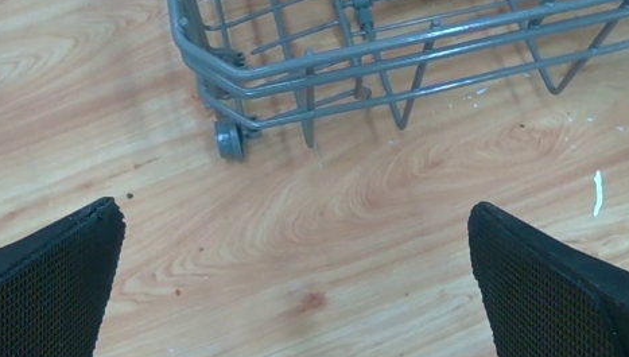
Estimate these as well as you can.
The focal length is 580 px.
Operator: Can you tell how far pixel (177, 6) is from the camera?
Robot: 274 millimetres
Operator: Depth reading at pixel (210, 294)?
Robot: 385 millimetres
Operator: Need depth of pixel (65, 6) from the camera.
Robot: 470 millimetres
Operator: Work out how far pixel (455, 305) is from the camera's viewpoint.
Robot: 381 millimetres
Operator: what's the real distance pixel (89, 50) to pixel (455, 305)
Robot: 334 millimetres
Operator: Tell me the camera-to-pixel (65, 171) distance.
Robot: 417 millimetres
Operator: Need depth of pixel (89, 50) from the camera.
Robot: 453 millimetres
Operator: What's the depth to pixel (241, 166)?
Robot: 416 millimetres
